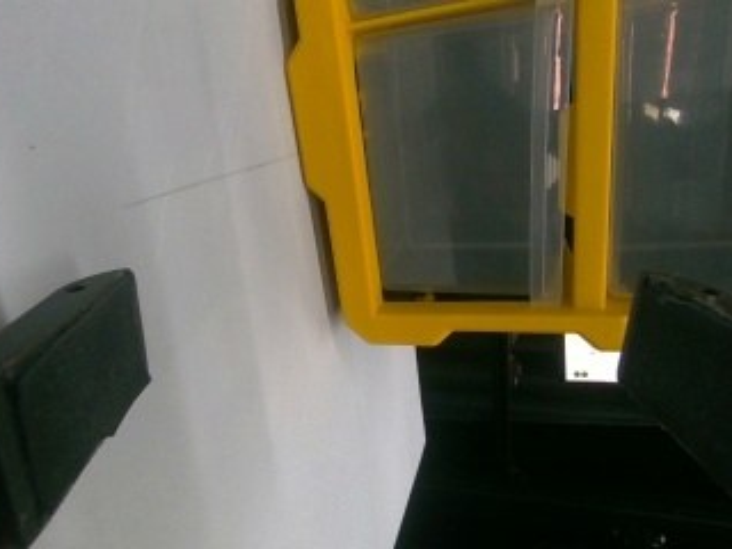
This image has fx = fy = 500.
(1) is the point at (250, 309) nearer to camera compared to the point at (401, 220)
(1) Yes (2) No
Solution: 1
(2) whether the point at (563, 383) is farther from the viewer than the point at (730, 200)
(1) No (2) Yes
Solution: 2
(3) Do you think the point at (515, 492) or the point at (364, 124) is closer to the camera?
(1) the point at (364, 124) (2) the point at (515, 492)
Solution: 1
(4) If I drew a straight line from the point at (24, 232) to the point at (730, 200), how long would it be?
(1) 0.43 m (2) 0.31 m (3) 0.22 m (4) 0.61 m
Solution: 3
